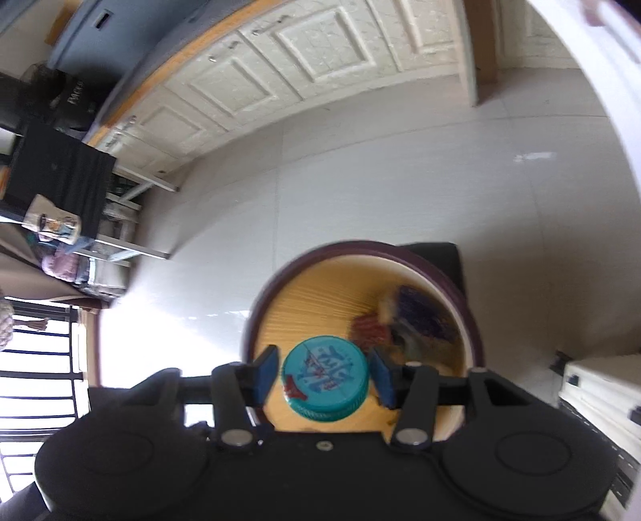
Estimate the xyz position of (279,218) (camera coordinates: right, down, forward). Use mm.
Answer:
(-152, -195, 951)

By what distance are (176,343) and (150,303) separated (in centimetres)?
29.3

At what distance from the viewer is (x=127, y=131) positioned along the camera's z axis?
2.997 ft

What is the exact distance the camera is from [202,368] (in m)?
1.026

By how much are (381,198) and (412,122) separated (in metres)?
0.274

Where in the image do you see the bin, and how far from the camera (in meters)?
(307,300), 0.355 meters

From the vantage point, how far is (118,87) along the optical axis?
2.531 feet

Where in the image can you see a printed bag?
[52, 224]

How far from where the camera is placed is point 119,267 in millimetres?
1328

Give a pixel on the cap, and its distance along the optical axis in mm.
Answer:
(325, 378), 130 mm

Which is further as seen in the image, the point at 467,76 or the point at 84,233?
the point at 84,233

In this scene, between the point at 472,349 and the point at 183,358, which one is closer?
the point at 472,349

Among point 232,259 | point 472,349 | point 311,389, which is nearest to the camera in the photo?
point 311,389

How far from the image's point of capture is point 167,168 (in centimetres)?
126.8

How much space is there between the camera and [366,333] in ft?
1.466

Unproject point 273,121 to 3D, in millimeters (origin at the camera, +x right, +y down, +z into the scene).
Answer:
(-204, -606, 1025)

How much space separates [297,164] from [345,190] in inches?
8.59

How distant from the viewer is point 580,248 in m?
0.542

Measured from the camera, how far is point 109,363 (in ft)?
4.686

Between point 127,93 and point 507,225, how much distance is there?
1.236 m
